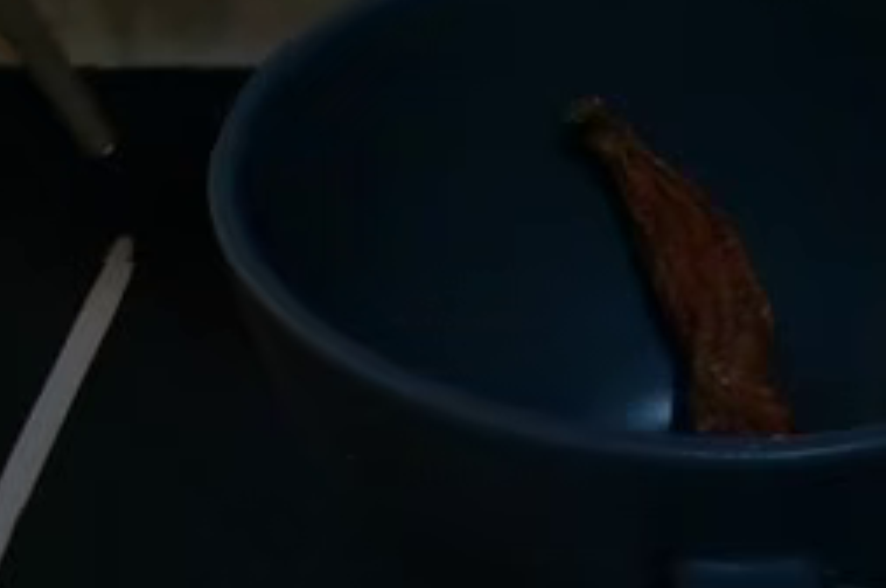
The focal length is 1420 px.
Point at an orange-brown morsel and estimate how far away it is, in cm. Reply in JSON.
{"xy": [677, 278], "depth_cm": 17.1}
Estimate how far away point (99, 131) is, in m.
1.112
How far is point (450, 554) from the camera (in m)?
0.117
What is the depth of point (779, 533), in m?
0.105
